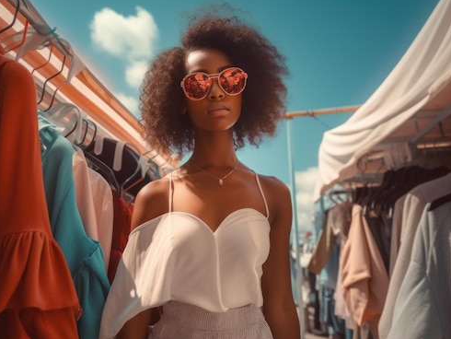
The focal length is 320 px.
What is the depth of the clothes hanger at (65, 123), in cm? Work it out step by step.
Opposite edges: (47, 110), (80, 142)
Real size ≈ 16.3 cm
Apparent size = √((80 - 47)² + (142 - 110)²) = 46 px
Depth = focal length × real size / apparent size = 320 × 16.3 / 46 = 113.4 cm
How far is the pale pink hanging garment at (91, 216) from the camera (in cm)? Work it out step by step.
Opposite edges: (78, 149), (106, 271)
Real size ≈ 39.3 cm
Apparent size = √((106 - 78)² + (271 - 149)²) = 125 px
Depth = focal length × real size / apparent size = 320 × 39.3 / 125 = 100.6 cm
